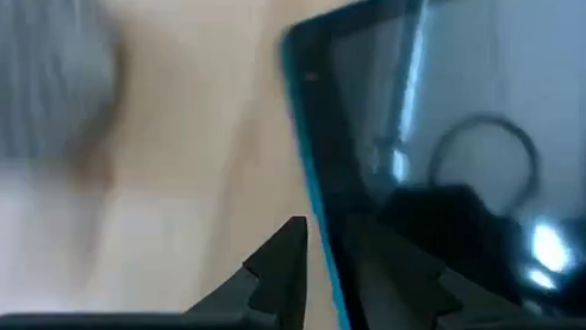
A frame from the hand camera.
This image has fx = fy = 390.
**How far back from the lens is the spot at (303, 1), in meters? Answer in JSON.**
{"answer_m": 0.134}

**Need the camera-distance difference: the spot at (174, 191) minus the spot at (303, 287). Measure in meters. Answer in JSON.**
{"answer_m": 0.059}

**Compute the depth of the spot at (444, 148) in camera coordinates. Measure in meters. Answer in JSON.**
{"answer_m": 0.123}

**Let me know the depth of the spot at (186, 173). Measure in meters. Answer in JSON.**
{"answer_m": 0.136}

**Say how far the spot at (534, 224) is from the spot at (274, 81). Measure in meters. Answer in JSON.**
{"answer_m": 0.095}

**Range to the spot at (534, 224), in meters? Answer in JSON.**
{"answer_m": 0.118}

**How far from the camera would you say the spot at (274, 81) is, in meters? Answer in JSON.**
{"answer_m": 0.133}

